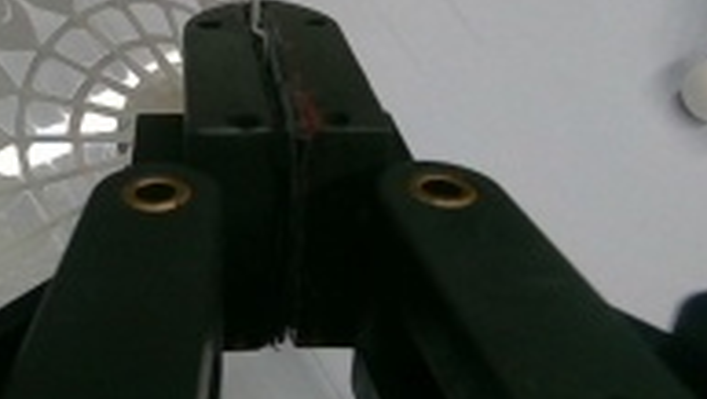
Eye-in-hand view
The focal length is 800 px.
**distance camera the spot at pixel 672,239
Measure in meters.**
0.315 meters.

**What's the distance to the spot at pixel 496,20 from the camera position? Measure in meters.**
0.325 meters.

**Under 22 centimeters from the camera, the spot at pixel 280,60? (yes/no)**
Yes.

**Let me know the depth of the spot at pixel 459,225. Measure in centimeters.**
7.9 centimeters.

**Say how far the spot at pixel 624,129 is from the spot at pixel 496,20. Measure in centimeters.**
6.4 centimeters.

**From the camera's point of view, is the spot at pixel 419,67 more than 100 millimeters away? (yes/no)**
Yes.

